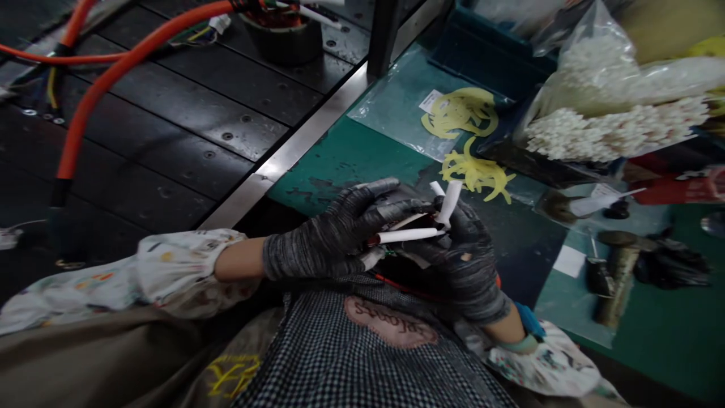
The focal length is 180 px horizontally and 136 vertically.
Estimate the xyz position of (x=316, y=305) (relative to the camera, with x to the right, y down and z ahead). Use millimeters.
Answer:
(-51, 157, 209)

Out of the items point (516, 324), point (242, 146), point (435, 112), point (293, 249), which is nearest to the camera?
point (293, 249)

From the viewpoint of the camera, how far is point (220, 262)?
17.5 cm

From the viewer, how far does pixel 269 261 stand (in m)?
0.166

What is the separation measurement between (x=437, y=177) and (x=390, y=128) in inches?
5.67

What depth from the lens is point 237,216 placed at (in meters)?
0.285

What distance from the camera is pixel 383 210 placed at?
0.514 ft

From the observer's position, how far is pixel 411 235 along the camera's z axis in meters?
0.169

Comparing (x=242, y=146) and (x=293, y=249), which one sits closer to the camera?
(x=293, y=249)

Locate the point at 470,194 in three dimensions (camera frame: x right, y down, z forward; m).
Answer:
(0.200, -0.024, 0.320)

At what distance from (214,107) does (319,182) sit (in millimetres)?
247

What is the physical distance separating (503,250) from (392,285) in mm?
226

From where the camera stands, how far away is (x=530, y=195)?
32.7 cm

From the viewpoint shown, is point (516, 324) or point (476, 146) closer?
point (516, 324)

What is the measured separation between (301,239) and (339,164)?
188 millimetres

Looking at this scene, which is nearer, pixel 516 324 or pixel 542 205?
pixel 516 324

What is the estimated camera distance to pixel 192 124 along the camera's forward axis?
0.978 ft

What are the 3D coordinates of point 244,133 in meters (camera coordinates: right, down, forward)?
(-0.196, -0.160, 0.300)

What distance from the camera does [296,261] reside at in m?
0.167

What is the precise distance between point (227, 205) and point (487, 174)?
1.490 ft

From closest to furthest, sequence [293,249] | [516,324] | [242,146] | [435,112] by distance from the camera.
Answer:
[293,249] < [516,324] < [242,146] < [435,112]

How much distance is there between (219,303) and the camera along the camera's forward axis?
18.7cm

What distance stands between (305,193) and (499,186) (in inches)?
13.63
